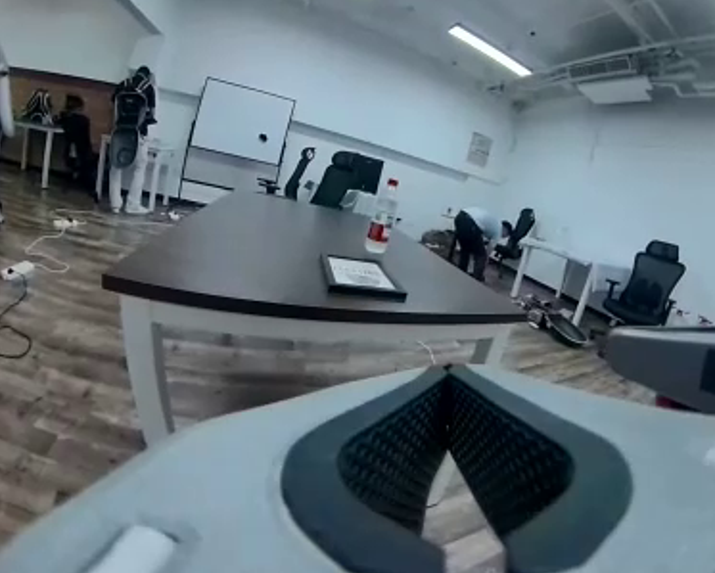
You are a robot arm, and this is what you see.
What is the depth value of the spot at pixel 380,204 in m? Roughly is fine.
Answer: 0.8
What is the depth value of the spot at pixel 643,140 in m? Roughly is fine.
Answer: 2.1
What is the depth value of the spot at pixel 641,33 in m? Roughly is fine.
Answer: 1.3
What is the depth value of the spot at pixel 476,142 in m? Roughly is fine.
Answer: 4.3
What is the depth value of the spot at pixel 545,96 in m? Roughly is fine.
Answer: 3.5
